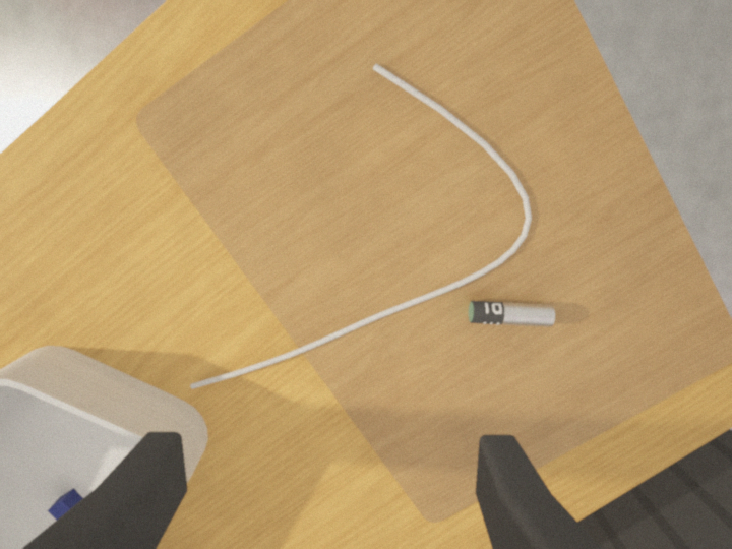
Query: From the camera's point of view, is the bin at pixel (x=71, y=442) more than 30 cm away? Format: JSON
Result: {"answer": true}
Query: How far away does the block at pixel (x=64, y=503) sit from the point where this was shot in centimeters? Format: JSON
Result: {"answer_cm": 41.5}
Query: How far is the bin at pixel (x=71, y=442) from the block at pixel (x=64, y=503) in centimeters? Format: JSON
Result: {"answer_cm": 5.1}
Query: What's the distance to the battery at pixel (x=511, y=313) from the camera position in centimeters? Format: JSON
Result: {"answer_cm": 37.6}
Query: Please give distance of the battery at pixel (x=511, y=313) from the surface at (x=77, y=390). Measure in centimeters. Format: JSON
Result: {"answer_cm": 33.9}
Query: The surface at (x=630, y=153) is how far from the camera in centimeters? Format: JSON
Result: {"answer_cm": 36.5}
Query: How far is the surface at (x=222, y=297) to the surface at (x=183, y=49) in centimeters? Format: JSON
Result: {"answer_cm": 18.9}
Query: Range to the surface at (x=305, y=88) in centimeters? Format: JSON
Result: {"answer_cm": 35.2}
